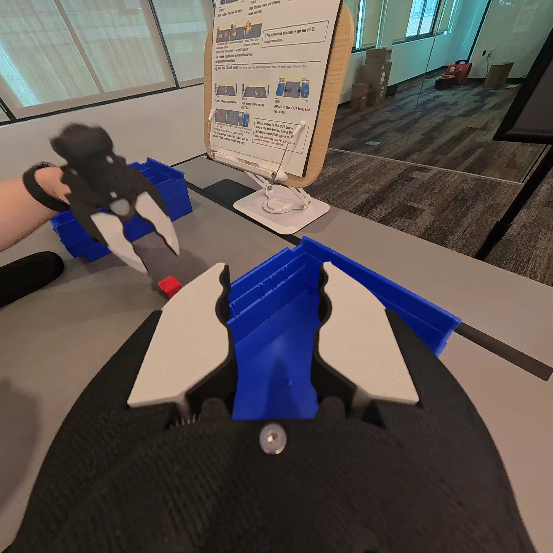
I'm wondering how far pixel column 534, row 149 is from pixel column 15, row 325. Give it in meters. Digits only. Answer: 3.91
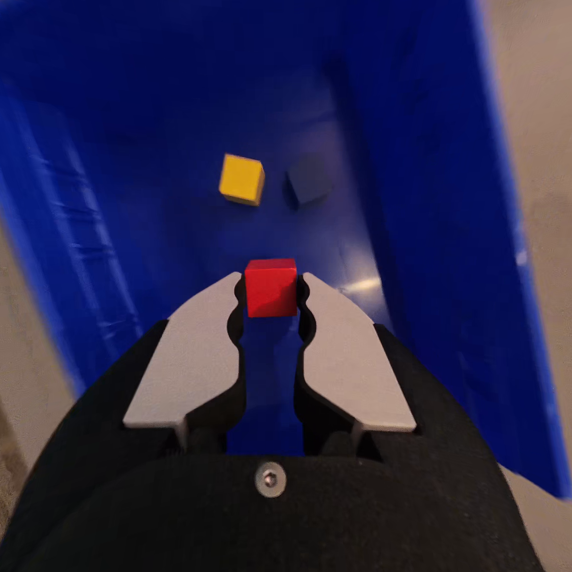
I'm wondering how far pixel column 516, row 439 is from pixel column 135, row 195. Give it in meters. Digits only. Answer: 0.29
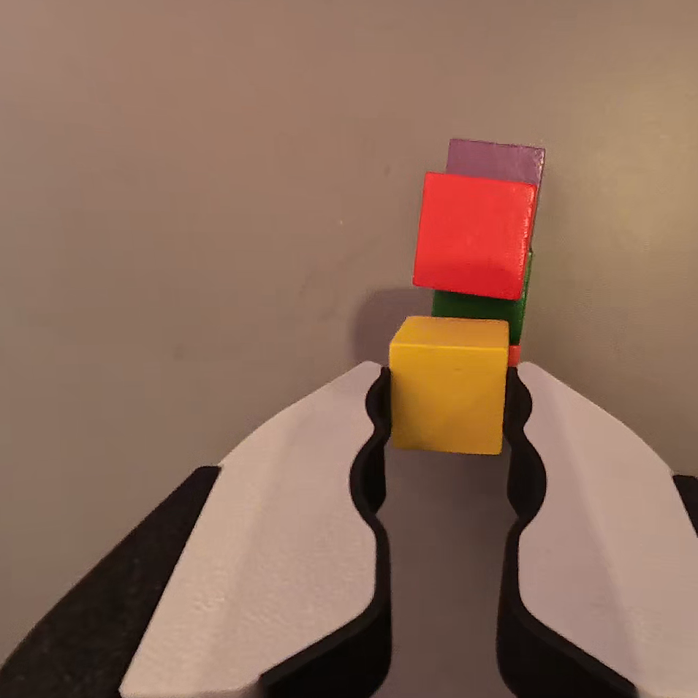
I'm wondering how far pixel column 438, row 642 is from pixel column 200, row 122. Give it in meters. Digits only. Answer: 0.19
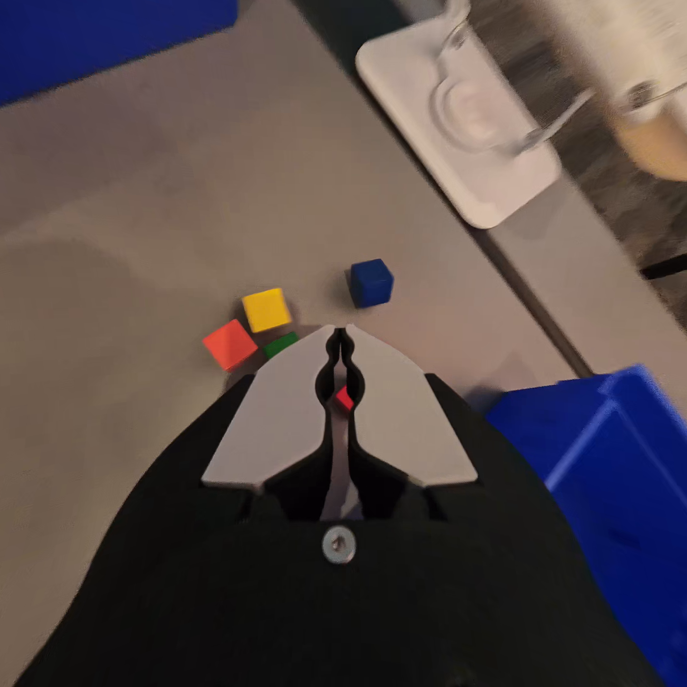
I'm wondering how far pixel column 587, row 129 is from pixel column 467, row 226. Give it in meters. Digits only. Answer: 2.05
